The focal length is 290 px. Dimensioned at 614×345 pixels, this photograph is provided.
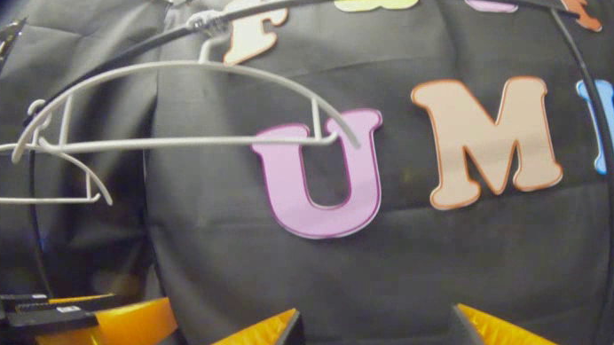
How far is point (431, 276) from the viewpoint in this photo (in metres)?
0.521

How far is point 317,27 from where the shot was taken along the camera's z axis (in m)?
0.731

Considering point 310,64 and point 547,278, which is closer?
point 547,278

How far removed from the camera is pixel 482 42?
23.61 inches

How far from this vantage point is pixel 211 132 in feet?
2.138

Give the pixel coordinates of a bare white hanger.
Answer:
[192,136]

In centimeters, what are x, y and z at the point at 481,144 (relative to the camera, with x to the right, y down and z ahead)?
(38.0, -8.0, 54.2)

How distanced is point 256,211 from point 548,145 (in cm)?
71.5

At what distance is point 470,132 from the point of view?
554 mm

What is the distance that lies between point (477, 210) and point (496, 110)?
28.5 centimetres

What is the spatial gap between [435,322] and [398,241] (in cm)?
23.3

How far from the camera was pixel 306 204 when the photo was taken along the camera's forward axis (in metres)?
0.624

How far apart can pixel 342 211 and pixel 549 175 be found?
1.636 feet

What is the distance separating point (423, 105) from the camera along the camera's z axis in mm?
594

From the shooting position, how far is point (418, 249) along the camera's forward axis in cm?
54.0

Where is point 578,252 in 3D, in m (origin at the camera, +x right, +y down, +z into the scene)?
(0.631, 0.207, 0.419)
